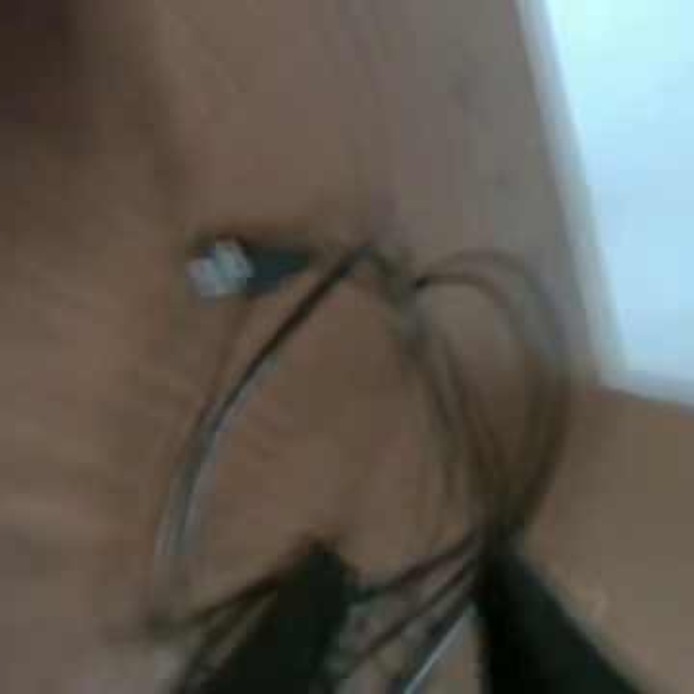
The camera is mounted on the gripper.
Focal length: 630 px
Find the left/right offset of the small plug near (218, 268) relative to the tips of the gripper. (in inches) From here, 2.2 inches left.
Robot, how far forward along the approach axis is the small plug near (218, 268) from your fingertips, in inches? Close to 4.4 inches.
